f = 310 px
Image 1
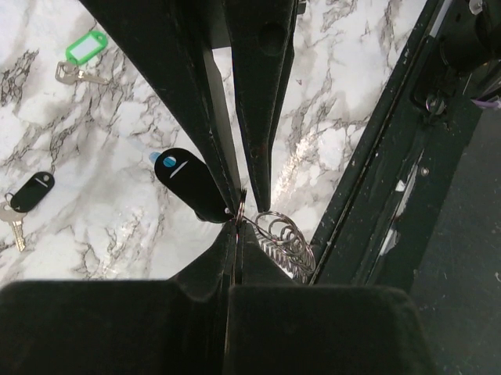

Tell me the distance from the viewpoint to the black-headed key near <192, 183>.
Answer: 6.0 inches
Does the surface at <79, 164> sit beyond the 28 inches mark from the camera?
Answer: no
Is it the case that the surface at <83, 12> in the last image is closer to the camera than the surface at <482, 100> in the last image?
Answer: yes
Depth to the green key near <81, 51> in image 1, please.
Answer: 13.2 inches
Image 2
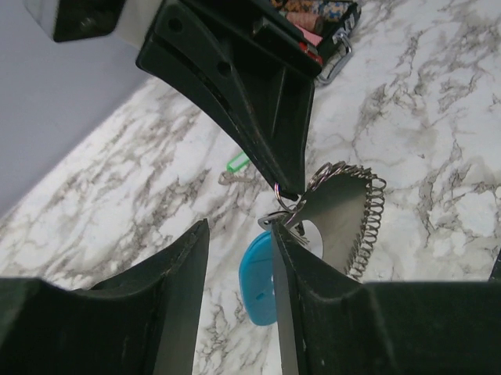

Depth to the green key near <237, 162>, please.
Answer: 18.7 inches
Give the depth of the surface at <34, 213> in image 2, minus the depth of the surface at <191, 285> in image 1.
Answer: 18.9 inches
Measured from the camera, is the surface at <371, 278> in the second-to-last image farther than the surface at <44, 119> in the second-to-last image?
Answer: yes
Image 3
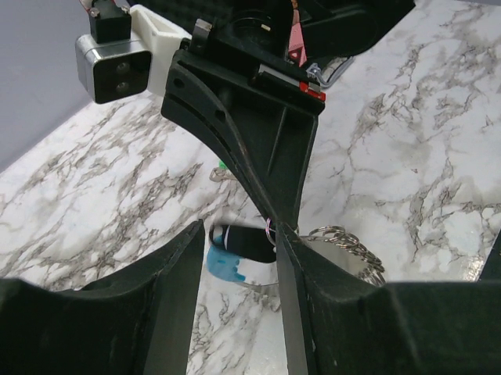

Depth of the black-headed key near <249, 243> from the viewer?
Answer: 6.9 inches
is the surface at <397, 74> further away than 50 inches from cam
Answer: no
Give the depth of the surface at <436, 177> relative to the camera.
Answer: 15.2 inches
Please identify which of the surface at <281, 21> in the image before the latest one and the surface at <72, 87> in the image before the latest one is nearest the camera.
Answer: the surface at <281, 21> in the image before the latest one
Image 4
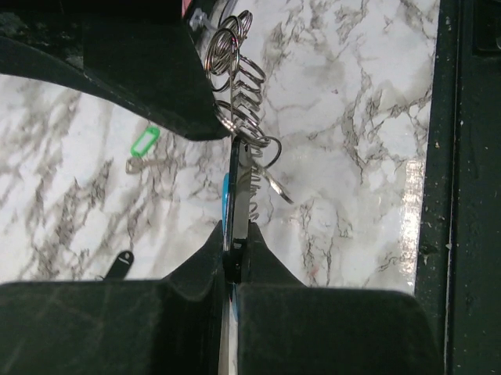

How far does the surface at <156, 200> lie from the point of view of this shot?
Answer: 14.5 inches
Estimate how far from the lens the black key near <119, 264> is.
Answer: 13.4 inches
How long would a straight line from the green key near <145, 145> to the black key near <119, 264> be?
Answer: 6.2 inches
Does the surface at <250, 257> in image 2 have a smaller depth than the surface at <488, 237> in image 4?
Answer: yes
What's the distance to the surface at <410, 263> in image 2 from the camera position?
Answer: 12.9 inches
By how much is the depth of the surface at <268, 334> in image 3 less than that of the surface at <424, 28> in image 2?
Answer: 7.9 inches
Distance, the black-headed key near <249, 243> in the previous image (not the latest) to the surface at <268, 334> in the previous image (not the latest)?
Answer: 7.7 inches
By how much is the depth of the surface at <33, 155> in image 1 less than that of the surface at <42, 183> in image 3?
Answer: 8.0 inches
